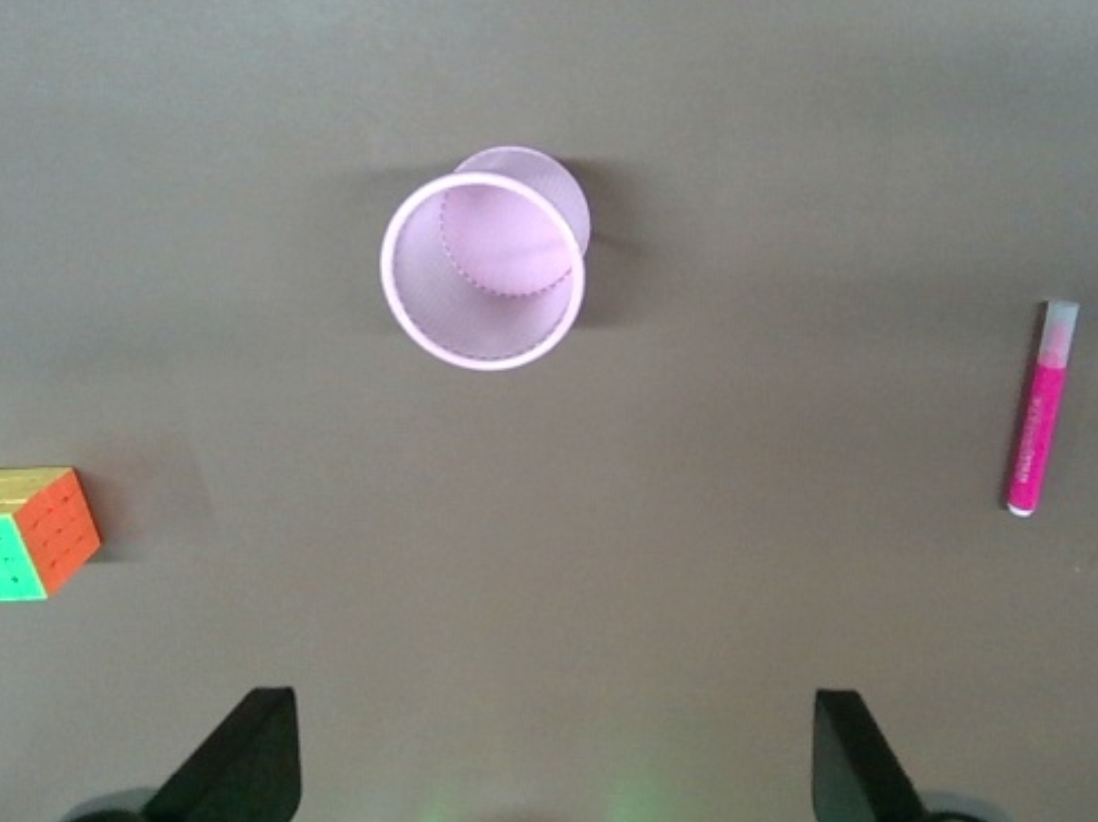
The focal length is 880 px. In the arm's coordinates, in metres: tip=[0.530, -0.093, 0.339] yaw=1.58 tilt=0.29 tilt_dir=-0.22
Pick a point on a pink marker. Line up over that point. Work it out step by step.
Pink marker: at (1029, 466)
Spot straight below the gripper: (631, 299)
Gap right in the picture ≈ 0.232 m
Gap up in the picture ≈ -0.101 m
Picture right, in the arm's axes = (cos(yaw), sin(yaw)) = (cos(1.58), sin(1.58)) = (-0.009, 1.000)
Picture up, in the arm's axes = (-sin(yaw), cos(yaw)) = (-1.000, -0.009)
Move = gap right * picture right + gap up * picture up = 0.232 * (-0.009, 1.000) + (-0.101) * (-1.000, -0.009) = (0.099, 0.233) m
New position = tip + move = (0.530, -0.093) + (0.099, 0.233) = (0.629, 0.140) m
Distance to move = sqrt(0.099^2 + 0.233^2) = 0.253 m
Lined up already (within 0.02 m)? 0.253 >= 0.02, so no
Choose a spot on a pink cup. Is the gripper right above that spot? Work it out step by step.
Pink cup: at (482, 258)
Spot straight below the gripper: (631, 299)
Gap right in the picture ≈ -0.080 m
Gap up in the picture ≈ 0.026 m
Picture right, in the arm's axes = (cos(yaw), sin(yaw)) = (cos(1.58), sin(1.58)) = (-0.009, 1.000)
Picture up, in the arm's axes = (-sin(yaw), cos(yaw)) = (-1.000, -0.009)
Move = gap right * picture right + gap up * picture up = -0.080 * (-0.009, 1.000) + 0.026 * (-1.000, -0.009) = (-0.025, -0.080) m
New position = tip + move = (0.530, -0.093) + (-0.025, -0.080) = (0.505, -0.173) m
Distance to move = sqrt((-0.025)^2 + (-0.080)^2) = 0.084 m
Lined up (within 0.02 m)? 0.084 >= 0.02, so no
